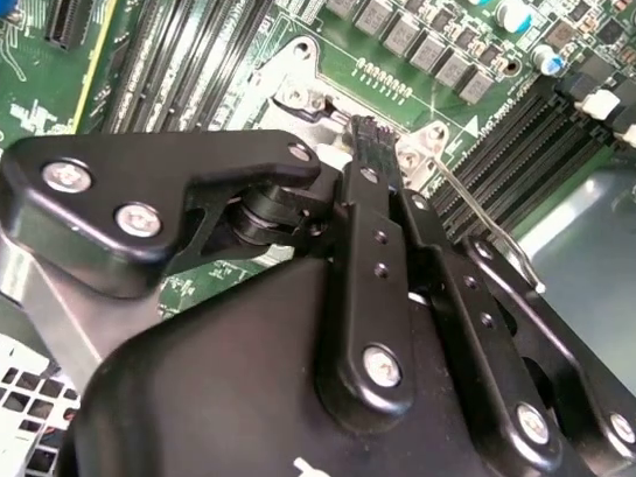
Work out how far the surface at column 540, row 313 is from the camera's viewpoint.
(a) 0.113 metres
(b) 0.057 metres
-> a
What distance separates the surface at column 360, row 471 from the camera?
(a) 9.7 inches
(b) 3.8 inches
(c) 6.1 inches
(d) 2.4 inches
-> d
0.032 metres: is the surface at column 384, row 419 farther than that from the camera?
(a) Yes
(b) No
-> a
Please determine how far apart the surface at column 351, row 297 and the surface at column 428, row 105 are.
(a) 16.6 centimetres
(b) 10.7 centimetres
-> b
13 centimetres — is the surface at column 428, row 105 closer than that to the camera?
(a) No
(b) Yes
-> a
